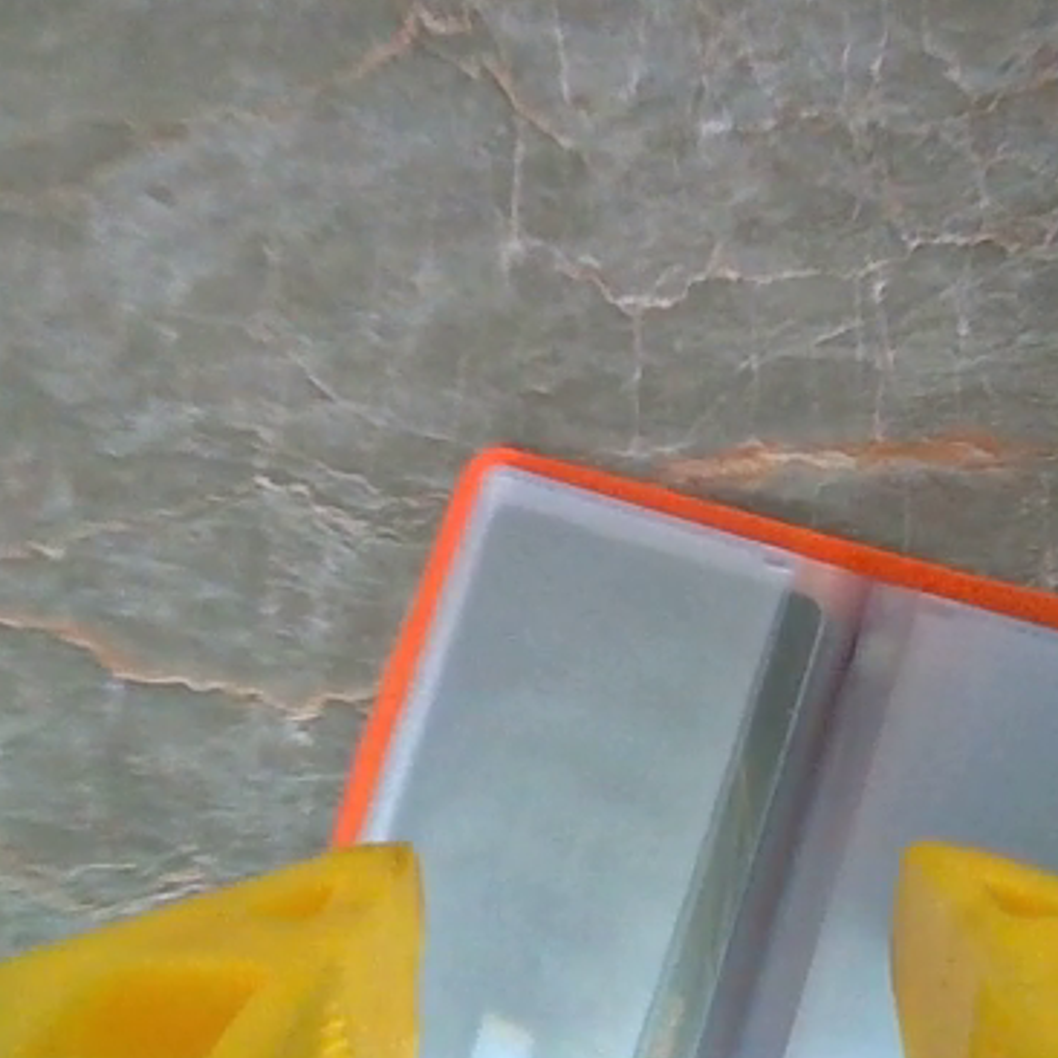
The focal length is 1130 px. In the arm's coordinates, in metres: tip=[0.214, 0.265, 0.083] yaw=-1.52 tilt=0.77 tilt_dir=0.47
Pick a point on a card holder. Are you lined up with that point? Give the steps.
Card holder: pixel (992, 758)
Where the gripper would land if lowered vertically: (820, 845)
Gap right in the picture ~ 0.023 m
Gap up in the picture ~ 0.011 m
Picture right, in the arm's axes = (cos(yaw), sin(yaw)) = (cos(-1.52), sin(-1.52)) = (0.051, -0.999)
Picture up, in the arm's axes = (-sin(yaw), cos(yaw)) = (0.999, 0.051)
Move = gap right * picture right + gap up * picture up = 0.023 * (0.051, -0.999) + 0.011 * (0.999, 0.051) = (0.012, -0.022) m
Goal = tip + move = (0.214, 0.265) + (0.012, -0.022) = (0.226, 0.243) m
Distance to move = sqrt(0.012**2 + (-0.022)**2) = 0.025 m
Lined up (within 0.02 m)? 0.025 >= 0.02, so no
